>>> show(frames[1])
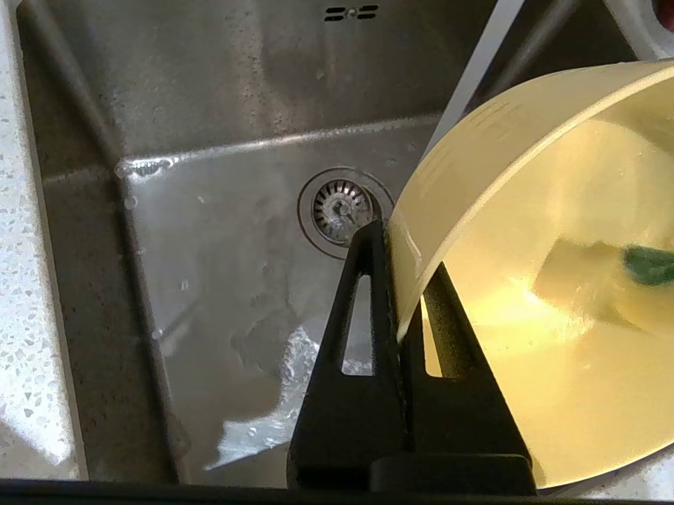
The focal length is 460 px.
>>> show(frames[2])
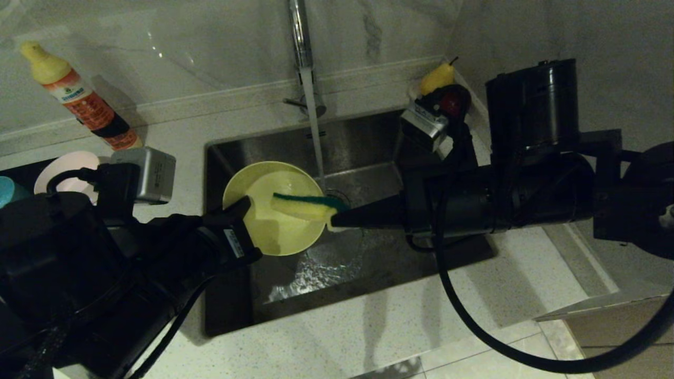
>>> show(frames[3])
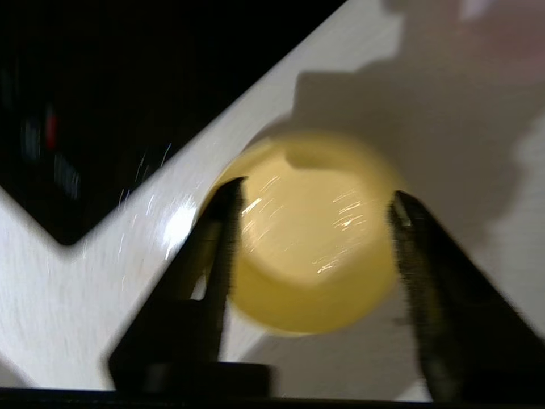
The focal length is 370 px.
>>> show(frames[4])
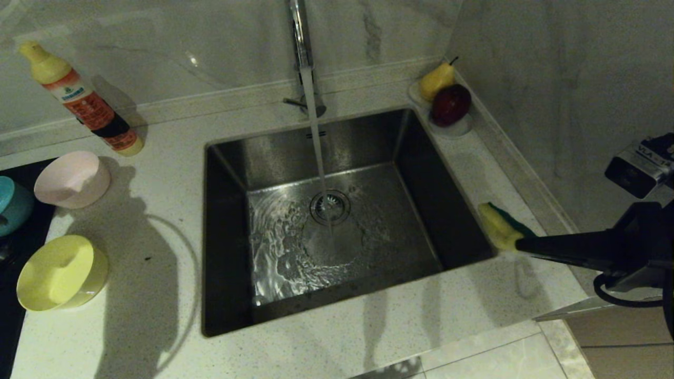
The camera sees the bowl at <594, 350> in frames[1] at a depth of 15 cm.
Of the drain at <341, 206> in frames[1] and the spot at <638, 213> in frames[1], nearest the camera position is the spot at <638, 213> in frames[1].
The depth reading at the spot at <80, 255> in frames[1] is 31 cm.
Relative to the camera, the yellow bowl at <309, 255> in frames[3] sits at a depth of 26 cm.
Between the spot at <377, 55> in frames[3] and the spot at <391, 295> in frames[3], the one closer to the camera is the spot at <377, 55> in frames[3].
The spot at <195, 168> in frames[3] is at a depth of 26 cm.
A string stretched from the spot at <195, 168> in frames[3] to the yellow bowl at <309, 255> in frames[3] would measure 10 cm.
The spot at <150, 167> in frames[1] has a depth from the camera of 50 cm.
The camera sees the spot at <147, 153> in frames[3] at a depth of 26 cm.
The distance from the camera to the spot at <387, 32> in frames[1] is 44 cm.
